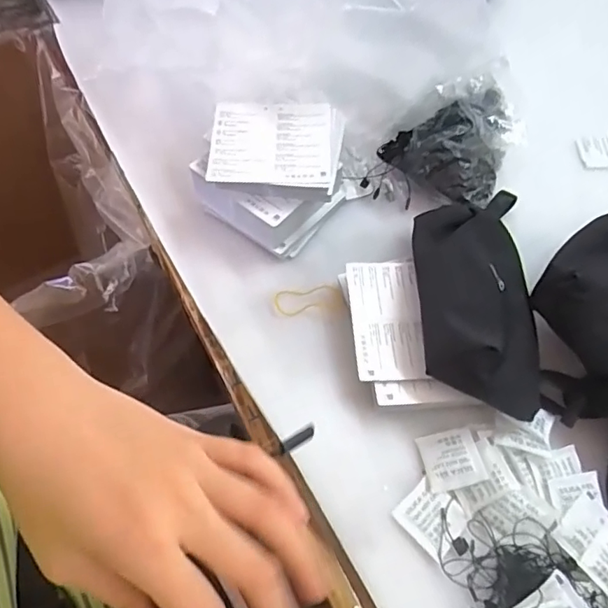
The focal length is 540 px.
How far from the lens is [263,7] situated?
0.457m

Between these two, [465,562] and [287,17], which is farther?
[287,17]

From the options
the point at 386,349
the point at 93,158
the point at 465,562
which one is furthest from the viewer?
the point at 93,158

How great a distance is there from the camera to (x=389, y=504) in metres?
0.370

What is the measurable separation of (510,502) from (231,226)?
12.03 inches

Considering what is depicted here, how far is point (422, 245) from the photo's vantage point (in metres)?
0.435

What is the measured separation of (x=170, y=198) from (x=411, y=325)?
10.00 inches

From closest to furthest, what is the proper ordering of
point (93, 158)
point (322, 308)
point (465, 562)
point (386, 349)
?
1. point (465, 562)
2. point (386, 349)
3. point (322, 308)
4. point (93, 158)

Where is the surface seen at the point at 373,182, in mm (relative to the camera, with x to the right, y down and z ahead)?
(64, -111, 493)

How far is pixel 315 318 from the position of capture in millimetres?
441

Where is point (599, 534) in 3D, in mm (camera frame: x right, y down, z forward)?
(197, 154, 359)

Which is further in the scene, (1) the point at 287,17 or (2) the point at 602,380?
(1) the point at 287,17

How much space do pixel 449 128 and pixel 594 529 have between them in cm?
32.5

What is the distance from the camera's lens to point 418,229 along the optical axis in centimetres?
45.0

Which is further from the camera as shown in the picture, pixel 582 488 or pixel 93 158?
pixel 93 158

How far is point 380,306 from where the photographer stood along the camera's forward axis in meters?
0.418

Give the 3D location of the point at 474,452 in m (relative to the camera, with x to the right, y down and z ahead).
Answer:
(0.120, 0.104, 0.379)

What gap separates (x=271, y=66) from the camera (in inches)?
18.15

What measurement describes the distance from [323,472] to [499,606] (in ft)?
0.446

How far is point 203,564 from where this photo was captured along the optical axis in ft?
0.681

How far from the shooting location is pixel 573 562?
0.354 metres

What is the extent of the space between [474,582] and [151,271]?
1.679 ft

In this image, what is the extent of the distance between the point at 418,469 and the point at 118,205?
587mm
